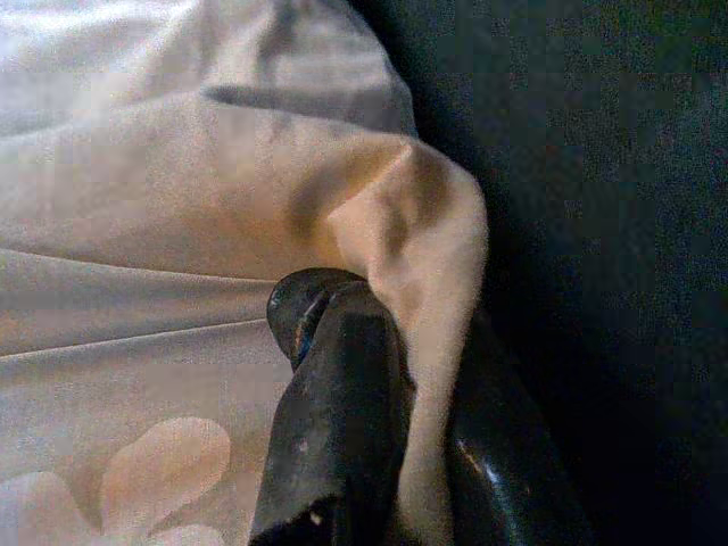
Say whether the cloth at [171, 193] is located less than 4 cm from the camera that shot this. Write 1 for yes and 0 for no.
0
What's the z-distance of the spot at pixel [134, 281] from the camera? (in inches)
Close to 4 in.
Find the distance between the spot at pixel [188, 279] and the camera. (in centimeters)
About 10 cm.
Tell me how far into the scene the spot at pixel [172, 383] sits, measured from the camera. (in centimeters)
Somewhere near 10 cm.
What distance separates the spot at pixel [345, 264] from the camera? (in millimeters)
Around 87 mm.
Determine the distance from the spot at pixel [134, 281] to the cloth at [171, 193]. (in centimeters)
Straight line: 2 cm.
